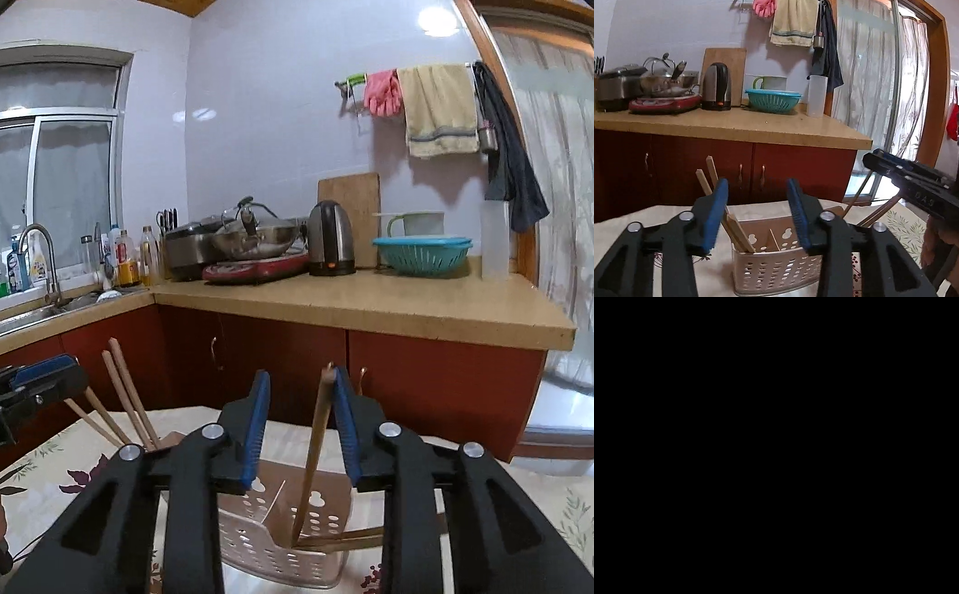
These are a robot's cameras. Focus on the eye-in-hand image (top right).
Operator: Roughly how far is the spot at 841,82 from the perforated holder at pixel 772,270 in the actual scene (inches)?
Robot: 41.6 inches
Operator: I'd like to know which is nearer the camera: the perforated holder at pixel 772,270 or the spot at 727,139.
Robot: The perforated holder at pixel 772,270
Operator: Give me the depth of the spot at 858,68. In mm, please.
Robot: 1234 millimetres
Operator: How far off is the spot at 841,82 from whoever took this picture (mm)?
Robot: 1002 millimetres
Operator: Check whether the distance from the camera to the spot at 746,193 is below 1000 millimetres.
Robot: Yes
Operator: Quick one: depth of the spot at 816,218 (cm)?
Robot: 8.4 centimetres
